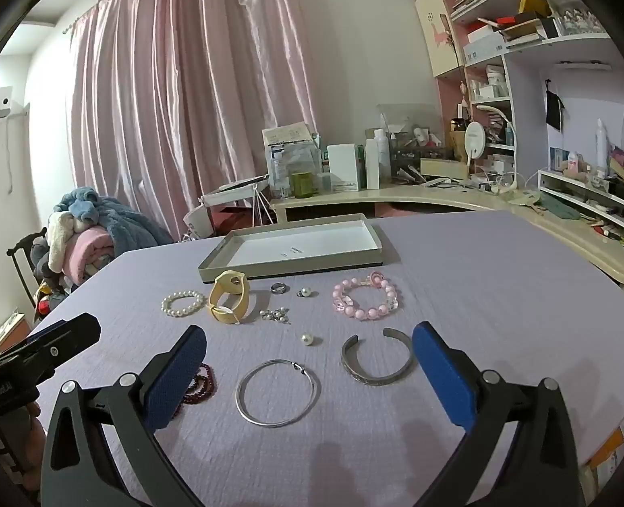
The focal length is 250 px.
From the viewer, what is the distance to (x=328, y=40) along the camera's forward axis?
927 millimetres

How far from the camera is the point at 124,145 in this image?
104.2cm

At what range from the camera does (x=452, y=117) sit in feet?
3.435

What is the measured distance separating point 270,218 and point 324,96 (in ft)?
2.349

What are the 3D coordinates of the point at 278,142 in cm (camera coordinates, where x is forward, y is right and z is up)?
(94.7, -13.5, 45.6)

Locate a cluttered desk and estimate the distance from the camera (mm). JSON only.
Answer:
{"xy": [431, 192], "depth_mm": 814}

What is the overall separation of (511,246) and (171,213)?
4.710 feet

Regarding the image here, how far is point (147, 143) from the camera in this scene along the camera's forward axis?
1032 millimetres

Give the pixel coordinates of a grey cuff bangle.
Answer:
[377,361]

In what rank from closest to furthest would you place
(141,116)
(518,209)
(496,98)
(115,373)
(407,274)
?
1. (115,373)
2. (407,274)
3. (518,209)
4. (496,98)
5. (141,116)

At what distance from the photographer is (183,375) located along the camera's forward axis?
3.15 inches

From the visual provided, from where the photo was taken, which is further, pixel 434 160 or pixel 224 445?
pixel 434 160

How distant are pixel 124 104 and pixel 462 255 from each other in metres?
1.721

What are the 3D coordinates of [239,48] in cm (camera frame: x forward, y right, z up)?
(91.4, -36.7, 105.3)

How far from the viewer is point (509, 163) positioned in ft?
2.383

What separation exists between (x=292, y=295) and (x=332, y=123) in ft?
3.483

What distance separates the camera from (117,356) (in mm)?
230

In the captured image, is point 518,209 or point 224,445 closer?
point 224,445

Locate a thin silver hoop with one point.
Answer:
[277,392]

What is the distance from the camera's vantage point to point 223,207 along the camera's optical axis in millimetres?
1057
